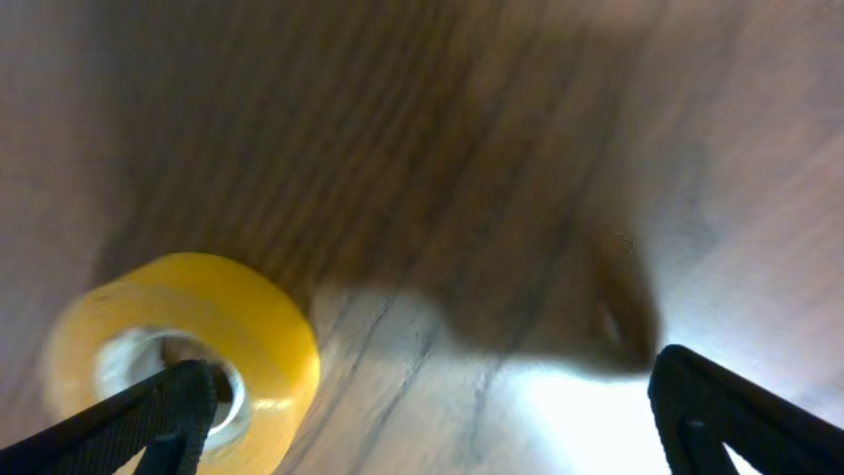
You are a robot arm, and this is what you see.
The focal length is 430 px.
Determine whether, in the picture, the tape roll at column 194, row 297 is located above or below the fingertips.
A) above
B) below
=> A
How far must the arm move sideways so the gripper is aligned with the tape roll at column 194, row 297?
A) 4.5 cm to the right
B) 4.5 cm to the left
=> B
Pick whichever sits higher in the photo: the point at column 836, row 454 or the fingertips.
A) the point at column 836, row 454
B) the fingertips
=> B
